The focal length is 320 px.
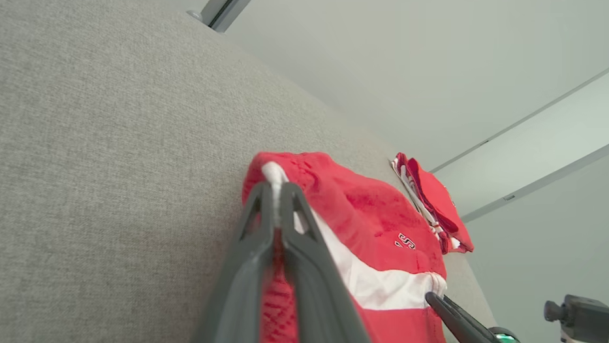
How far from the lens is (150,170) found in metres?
0.184

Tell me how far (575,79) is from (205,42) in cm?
130.2

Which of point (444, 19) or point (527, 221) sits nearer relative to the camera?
point (444, 19)

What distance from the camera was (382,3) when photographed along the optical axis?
2.383 feet

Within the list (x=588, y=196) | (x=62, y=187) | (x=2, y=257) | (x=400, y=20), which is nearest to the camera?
(x=2, y=257)

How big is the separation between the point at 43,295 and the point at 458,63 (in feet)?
3.415

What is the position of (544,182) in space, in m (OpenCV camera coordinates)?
(0.844, 0.039, 1.164)

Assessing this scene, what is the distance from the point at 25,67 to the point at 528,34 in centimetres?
111.3

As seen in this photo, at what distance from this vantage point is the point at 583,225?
1.100 metres

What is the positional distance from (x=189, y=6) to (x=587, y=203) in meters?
1.345

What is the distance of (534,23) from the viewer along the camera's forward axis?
2.867ft

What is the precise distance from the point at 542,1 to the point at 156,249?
1.055m

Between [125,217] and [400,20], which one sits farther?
[400,20]

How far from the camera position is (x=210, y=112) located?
0.845ft

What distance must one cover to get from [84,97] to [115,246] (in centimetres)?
9.2

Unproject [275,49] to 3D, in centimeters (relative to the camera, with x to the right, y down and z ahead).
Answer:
(-6.9, -28.9, 75.3)

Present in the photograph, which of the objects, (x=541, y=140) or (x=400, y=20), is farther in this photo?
(x=541, y=140)

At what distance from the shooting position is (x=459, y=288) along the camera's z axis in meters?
0.487

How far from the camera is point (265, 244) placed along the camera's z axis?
0.081m

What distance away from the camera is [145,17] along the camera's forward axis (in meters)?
0.274

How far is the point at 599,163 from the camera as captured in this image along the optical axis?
1.092m

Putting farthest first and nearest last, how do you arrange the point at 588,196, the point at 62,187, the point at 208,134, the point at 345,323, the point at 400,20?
the point at 588,196 > the point at 400,20 > the point at 208,134 > the point at 62,187 > the point at 345,323

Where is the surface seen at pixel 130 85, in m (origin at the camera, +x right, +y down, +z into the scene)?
(-0.117, -0.058, 0.207)
